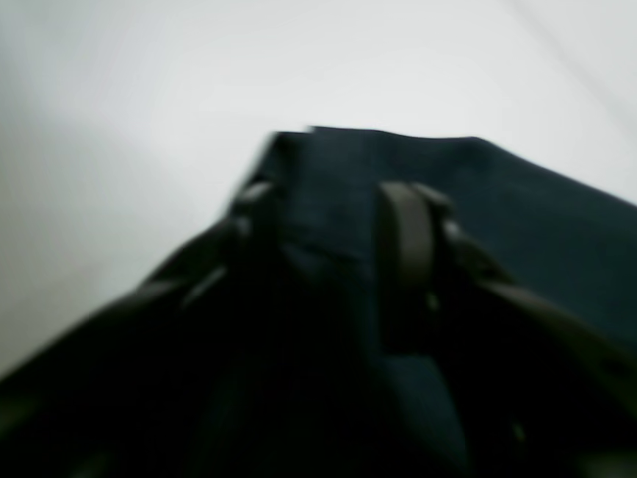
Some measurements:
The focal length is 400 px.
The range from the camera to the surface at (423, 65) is 207 millimeters.
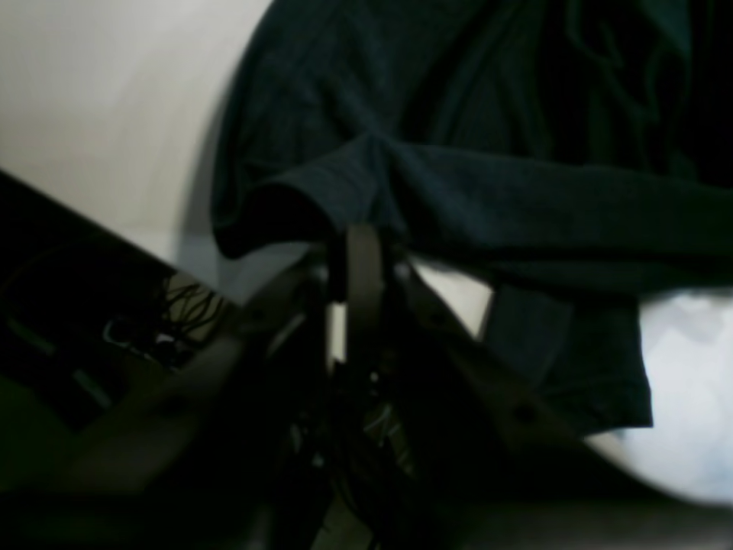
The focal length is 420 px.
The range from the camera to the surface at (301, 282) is 95 millimeters.
